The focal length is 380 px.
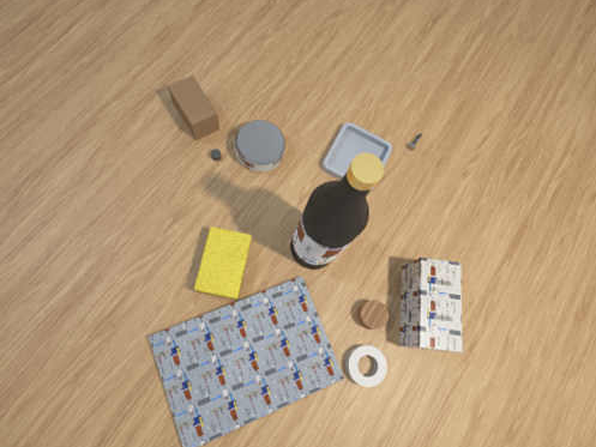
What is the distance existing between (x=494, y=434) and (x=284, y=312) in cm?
37.4

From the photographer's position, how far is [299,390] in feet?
1.795

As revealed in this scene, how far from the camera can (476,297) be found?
2.081 ft

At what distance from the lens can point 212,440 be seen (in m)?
0.515

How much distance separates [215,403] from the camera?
52.8 cm

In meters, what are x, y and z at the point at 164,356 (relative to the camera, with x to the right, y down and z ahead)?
(-0.192, 0.192, 0.538)

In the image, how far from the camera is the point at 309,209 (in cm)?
43.8

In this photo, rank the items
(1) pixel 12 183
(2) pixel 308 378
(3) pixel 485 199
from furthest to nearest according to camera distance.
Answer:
(3) pixel 485 199, (1) pixel 12 183, (2) pixel 308 378

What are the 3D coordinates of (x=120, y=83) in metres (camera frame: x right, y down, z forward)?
(-0.312, -0.246, 0.670)

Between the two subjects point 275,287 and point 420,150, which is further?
point 420,150

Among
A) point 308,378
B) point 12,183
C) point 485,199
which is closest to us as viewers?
point 308,378

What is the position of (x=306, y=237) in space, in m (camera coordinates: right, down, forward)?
(0.011, 0.019, 0.486)

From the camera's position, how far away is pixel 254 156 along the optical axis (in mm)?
622

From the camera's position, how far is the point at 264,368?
0.550m

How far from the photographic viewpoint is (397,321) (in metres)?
0.605

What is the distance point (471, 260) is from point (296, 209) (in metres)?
0.317

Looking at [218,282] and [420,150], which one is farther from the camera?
[420,150]

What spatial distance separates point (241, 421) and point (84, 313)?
0.278m

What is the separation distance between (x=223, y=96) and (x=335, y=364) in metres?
0.498

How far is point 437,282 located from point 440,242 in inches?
4.83

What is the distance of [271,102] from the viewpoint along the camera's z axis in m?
0.697

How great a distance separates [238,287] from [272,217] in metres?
0.136
